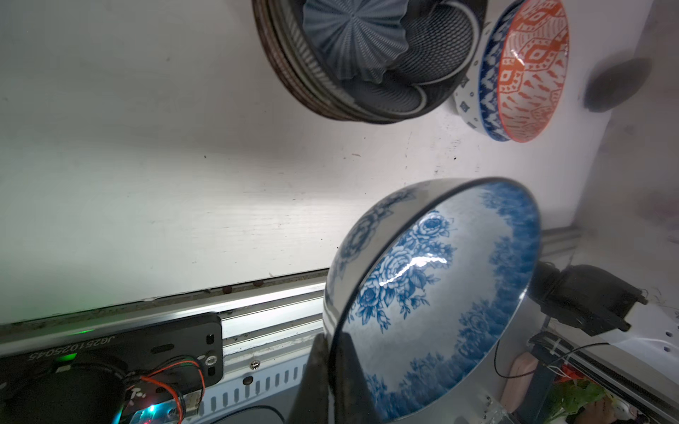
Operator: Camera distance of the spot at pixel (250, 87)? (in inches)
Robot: approx. 7.1 in
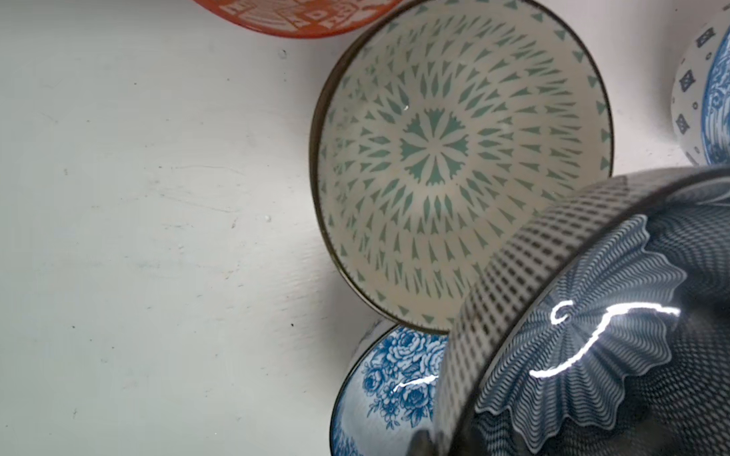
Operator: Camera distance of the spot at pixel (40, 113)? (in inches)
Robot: approx. 8.5 in
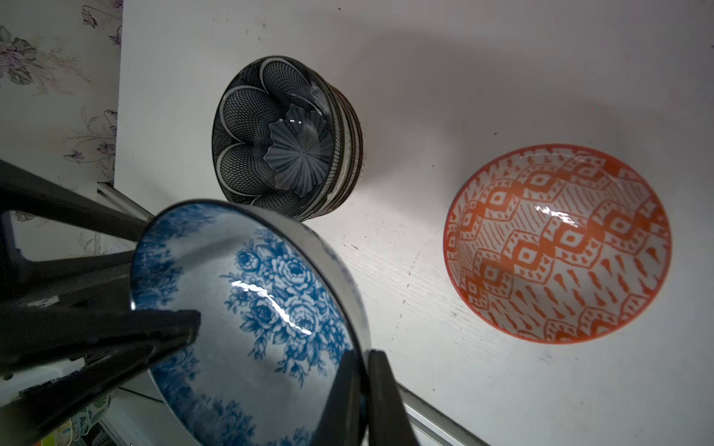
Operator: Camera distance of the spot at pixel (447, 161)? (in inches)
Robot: approx. 9.3 in
